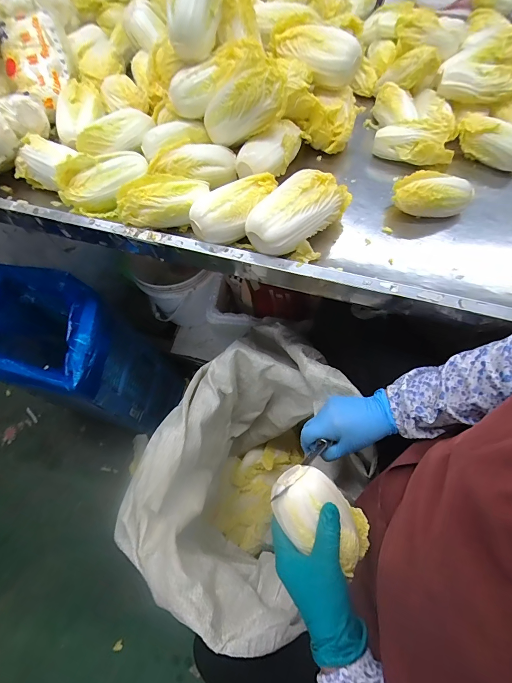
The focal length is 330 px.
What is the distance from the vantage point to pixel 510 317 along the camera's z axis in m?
0.40

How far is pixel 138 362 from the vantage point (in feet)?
3.24

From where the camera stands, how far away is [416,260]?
1.583 feet

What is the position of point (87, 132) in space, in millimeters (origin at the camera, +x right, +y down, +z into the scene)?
(-272, -338, 536)

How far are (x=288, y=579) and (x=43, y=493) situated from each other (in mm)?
1118

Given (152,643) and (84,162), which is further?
(152,643)

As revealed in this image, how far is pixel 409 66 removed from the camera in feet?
1.77

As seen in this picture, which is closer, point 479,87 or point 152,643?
point 479,87

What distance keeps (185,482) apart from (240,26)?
0.76 meters

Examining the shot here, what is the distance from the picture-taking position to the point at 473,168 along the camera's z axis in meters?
0.56

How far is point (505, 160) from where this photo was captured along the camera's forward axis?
0.52 metres

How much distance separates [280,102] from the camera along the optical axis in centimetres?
45.2

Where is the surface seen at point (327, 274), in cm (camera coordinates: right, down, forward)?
(9.6, -9.0, 44.7)

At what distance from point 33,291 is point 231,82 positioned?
698 millimetres

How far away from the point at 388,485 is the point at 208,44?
0.67m

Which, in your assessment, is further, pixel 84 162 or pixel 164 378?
pixel 164 378

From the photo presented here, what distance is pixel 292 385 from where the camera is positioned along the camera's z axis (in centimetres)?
63.3

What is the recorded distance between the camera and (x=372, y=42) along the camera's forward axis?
2.126 feet

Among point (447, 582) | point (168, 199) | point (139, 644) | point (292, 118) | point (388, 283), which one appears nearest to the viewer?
point (447, 582)

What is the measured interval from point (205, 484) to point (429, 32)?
0.86 metres

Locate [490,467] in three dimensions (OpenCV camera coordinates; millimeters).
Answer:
(162, 87, 229)

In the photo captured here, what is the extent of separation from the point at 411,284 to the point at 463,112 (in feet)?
1.10

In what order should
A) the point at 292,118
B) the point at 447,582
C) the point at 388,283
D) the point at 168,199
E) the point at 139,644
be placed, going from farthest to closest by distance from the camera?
1. the point at 139,644
2. the point at 292,118
3. the point at 168,199
4. the point at 388,283
5. the point at 447,582
